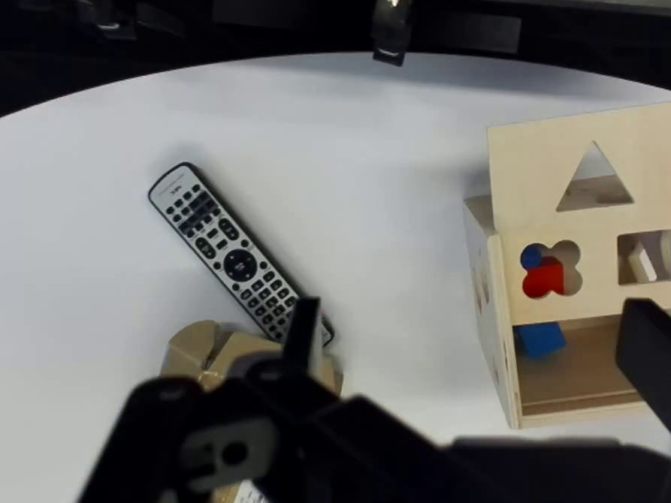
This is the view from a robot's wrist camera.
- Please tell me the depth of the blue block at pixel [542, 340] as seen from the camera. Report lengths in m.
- It's 0.421 metres away.
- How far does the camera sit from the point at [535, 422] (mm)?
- Roughly 368 millimetres from the viewpoint.
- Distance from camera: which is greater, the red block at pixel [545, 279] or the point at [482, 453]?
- That's the red block at pixel [545, 279].
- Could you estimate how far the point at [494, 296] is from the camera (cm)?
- Maybe 34.9 centimetres.
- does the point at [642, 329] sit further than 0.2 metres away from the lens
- no
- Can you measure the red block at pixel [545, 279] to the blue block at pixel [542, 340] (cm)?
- Approximately 6.9 centimetres.
